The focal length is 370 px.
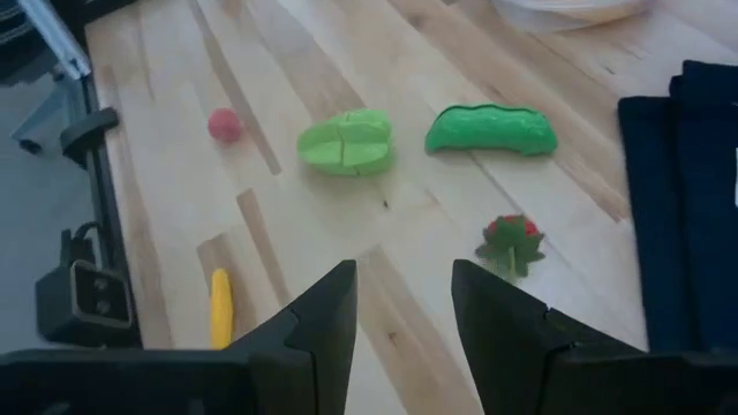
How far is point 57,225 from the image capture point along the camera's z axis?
325mm

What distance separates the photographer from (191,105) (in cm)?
37.2

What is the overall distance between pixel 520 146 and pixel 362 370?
0.613 ft

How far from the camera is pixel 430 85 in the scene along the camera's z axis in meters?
0.330

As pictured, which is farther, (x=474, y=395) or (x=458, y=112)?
(x=458, y=112)

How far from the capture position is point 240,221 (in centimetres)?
29.5

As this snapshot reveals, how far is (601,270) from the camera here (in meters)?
0.233

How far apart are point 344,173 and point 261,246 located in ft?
0.272

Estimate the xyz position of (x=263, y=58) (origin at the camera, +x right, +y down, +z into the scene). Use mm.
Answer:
(-111, -157, 388)

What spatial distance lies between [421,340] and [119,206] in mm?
280

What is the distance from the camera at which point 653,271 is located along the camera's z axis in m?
0.224

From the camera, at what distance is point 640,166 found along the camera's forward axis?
25.6 centimetres

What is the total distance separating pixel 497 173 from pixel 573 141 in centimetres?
6.3

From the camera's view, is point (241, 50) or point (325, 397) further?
point (241, 50)

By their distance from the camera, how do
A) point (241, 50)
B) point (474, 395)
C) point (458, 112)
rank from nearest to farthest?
point (474, 395), point (458, 112), point (241, 50)

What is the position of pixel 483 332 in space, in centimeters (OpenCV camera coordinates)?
(2.5, 2.7, 8.3)

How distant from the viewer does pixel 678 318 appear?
0.685 feet

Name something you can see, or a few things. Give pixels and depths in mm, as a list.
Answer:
- strawberry (510,242): 225 mm
